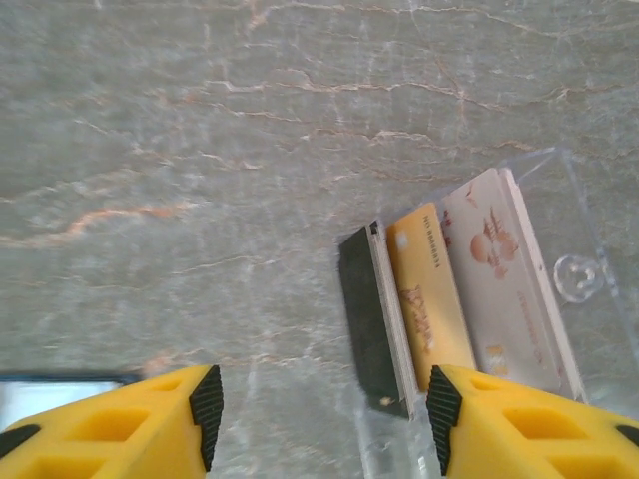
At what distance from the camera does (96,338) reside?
0.815 feet

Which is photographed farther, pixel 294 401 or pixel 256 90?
pixel 256 90

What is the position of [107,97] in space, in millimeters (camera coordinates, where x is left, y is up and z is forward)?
(165, 106, 295)

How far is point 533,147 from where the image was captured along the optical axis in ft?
0.843

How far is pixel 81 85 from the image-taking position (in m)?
0.299

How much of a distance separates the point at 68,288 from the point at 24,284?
0.106ft

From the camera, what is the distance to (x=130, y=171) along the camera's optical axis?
10.90 inches

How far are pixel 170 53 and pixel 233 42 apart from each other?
0.164 ft

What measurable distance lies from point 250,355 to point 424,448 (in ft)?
0.371

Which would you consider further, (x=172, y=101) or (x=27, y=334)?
(x=172, y=101)

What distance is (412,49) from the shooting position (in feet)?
0.929

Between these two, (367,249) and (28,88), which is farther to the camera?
(28,88)

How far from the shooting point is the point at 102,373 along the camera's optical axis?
0.242m

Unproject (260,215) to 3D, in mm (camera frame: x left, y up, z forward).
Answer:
(42, 14, 260)

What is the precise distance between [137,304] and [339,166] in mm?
161

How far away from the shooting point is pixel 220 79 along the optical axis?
0.952ft

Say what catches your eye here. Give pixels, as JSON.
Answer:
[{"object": "clear box", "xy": [590, 288]}]

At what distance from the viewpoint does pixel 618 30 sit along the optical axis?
274mm
